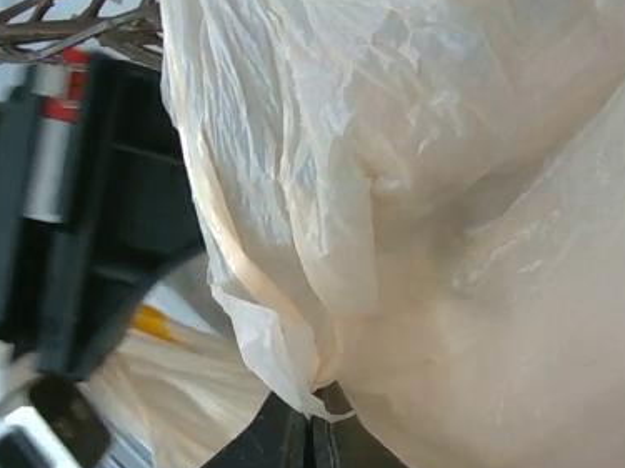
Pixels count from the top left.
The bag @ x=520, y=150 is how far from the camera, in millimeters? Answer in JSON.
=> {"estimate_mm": 189}
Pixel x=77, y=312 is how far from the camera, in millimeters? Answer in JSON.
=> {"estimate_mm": 196}
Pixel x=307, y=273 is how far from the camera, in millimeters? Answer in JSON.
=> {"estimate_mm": 136}
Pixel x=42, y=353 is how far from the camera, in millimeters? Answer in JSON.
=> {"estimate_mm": 199}
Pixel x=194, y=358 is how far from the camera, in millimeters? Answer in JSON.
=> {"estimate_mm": 258}
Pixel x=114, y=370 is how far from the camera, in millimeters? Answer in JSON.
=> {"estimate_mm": 249}
